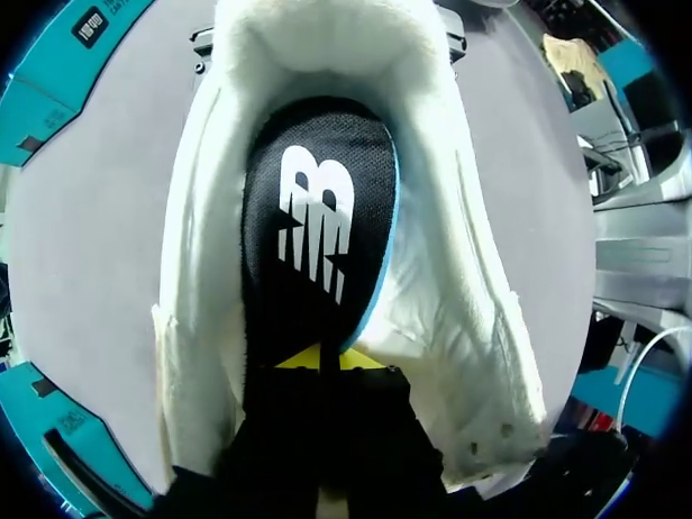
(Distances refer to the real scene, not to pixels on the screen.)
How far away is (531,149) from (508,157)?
45 mm

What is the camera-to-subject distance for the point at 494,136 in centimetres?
14.8

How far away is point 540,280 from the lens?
158mm

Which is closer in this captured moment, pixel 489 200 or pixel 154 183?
pixel 154 183

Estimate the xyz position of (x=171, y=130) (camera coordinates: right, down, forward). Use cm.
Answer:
(-12.5, -9.3, 11.8)

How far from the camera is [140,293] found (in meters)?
0.119

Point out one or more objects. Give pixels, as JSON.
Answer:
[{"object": "black insole", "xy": [310, 214]}]

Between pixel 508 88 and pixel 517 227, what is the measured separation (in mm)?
151

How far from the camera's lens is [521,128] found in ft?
0.499

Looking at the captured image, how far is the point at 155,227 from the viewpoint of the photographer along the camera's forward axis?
0.394 feet

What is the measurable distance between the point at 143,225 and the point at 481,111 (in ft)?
0.895

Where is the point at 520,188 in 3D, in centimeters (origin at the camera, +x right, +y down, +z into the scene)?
(14.6, -5.9, 15.2)

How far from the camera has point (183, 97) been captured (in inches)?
4.61

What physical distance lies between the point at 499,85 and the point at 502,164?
0.318 ft

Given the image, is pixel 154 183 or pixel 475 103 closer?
pixel 154 183

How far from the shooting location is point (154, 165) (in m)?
0.118

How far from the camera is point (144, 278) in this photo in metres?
0.120
